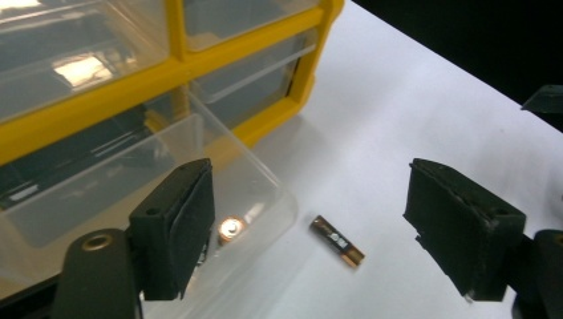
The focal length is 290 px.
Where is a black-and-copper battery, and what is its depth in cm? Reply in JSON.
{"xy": [351, 254], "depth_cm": 22.8}
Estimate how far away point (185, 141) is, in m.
0.17
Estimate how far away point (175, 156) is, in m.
0.17
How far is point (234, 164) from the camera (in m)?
0.17
